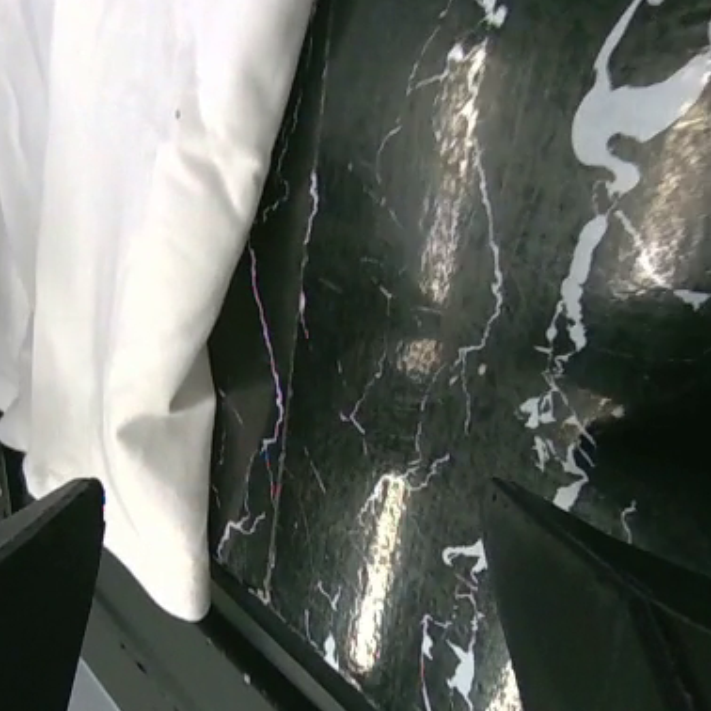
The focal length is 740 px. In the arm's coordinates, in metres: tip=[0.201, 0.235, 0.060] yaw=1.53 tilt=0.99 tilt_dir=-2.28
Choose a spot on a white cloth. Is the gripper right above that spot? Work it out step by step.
White cloth: at (115, 72)
Going straight down, the gripper lands at: (444, 436)
Error right in the picture ≈ -0.109 m
Error up in the picture ≈ 0.090 m
Picture right, in the arm's axes = (cos(yaw), sin(yaw)) = (cos(1.53), sin(1.53)) = (0.041, 0.999)
Picture up, in the arm's axes = (-sin(yaw), cos(yaw)) = (-0.999, 0.041)
Move = error right * picture right + error up * picture up = -0.109 * (0.041, 0.999) + 0.090 * (-0.999, 0.041) = (-0.094, -0.105) m
Goal = tip + move = (0.201, 0.235) + (-0.094, -0.105) = (0.107, 0.130) m
Length of the move = sqrt((-0.094)^2 + (-0.105)^2) = 0.141 m
Lined up (within 0.02 m)? 0.141 >= 0.02, so no
